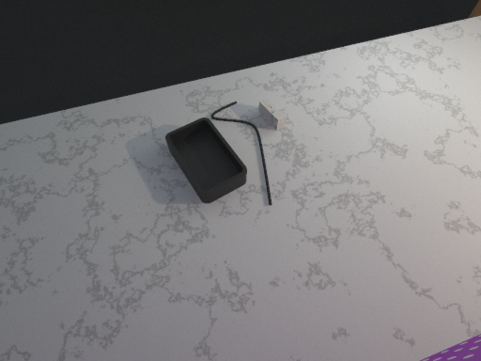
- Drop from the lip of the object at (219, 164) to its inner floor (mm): 35mm
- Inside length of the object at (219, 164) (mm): 178mm
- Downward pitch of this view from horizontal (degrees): 58°
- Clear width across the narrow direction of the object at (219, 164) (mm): 101mm
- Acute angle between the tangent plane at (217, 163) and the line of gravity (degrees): 90°
